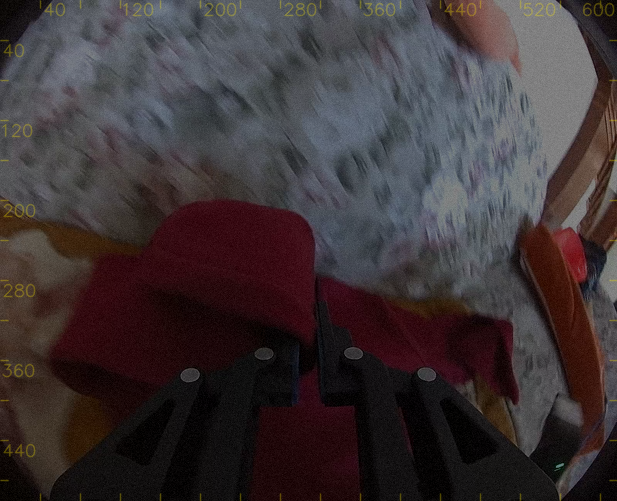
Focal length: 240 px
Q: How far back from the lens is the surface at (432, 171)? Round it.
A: The surface at (432, 171) sits 31 cm from the camera.
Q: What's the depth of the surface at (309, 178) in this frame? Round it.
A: The surface at (309, 178) appears at a camera distance of 26 cm.
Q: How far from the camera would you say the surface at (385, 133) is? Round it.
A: The photo places the surface at (385, 133) at a depth of 27 cm.
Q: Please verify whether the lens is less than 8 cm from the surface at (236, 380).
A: yes
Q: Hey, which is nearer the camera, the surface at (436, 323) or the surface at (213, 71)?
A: From the camera's viewpoint, the closer of the surface at (436, 323) and the surface at (213, 71) is the surface at (213, 71).
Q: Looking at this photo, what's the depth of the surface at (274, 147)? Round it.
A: The camera is separated from the surface at (274, 147) by 24 cm.
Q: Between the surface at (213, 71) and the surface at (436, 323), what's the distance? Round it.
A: The surface at (436, 323) lies at a distance from the surface at (213, 71) of about 49 cm.
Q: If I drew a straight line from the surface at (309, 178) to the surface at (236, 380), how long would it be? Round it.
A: The direct distance between the surface at (309, 178) and the surface at (236, 380) works out to 24 cm.
